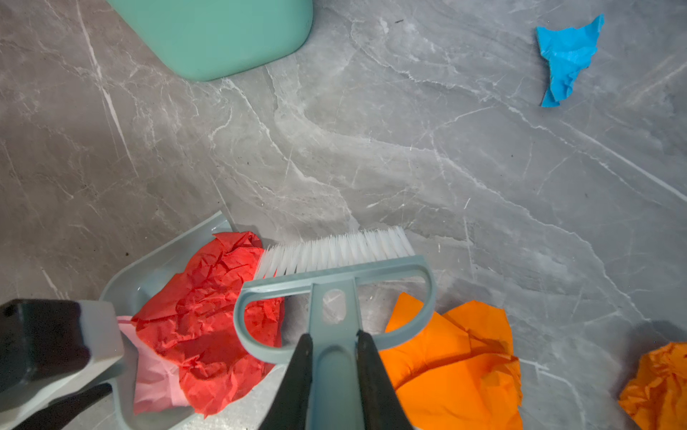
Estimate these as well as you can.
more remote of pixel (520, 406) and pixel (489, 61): Pixel (489, 61)
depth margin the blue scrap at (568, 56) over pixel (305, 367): 18.5 centimeters
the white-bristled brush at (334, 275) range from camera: 11.7 centimeters
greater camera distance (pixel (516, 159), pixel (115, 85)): Pixel (115, 85)
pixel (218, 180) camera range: 24.5 centimeters
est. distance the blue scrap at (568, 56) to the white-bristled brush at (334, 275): 33.4 centimeters
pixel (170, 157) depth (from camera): 25.6 centimeters
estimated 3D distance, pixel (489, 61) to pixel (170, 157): 35.9 centimeters
